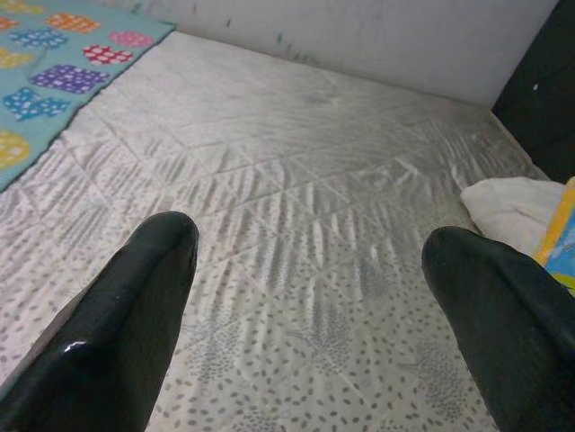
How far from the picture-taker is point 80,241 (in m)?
0.536

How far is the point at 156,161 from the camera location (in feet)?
2.354

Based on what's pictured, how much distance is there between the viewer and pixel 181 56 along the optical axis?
1148 millimetres

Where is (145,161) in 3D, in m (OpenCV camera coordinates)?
(-0.280, -0.106, 0.711)

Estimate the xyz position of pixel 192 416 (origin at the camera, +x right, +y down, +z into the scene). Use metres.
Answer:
(-0.105, 0.219, 0.396)

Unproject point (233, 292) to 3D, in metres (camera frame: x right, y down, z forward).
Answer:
(-0.081, 0.110, 0.527)

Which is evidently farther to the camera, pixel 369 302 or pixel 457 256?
pixel 369 302

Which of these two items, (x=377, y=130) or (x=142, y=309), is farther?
(x=377, y=130)

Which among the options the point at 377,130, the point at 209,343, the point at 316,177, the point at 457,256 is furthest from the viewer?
the point at 377,130

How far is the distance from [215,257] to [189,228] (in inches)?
19.11

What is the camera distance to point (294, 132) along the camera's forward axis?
0.930m

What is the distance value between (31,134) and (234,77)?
1.944 ft

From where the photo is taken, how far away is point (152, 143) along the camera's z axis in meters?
0.759

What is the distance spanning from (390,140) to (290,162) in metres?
0.363

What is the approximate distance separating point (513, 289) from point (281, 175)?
2.355 feet

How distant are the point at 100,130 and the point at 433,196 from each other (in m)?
0.755

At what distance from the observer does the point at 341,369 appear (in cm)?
47.5

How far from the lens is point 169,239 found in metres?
0.084

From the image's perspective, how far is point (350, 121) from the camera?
1069 millimetres

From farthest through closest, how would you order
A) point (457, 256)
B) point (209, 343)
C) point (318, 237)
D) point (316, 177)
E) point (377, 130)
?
point (377, 130) > point (316, 177) > point (318, 237) > point (209, 343) > point (457, 256)

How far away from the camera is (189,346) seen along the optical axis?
17.82 inches

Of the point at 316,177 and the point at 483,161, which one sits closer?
the point at 316,177

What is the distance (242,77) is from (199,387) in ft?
3.106
